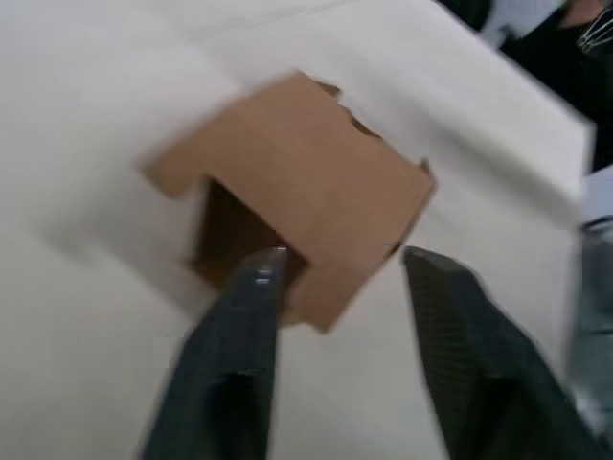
Camera-to-spot at pixel 536,370 range?
Roughly 2.4 in

How far into the scene is the spot at pixel 138,288, counting from the camera?
Roughly 6.7 in

depth of the spot at pixel 421,333
Roughly 3.3 in

What's the depth to the spot at pixel 339,149?
Roughly 7.1 in

Which is nearest the camera out of the spot at pixel 346,277 and the spot at pixel 215,313?
The spot at pixel 215,313

What's the distance to the spot at pixel 253,342 from the camera position?
Roughly 2.5 in

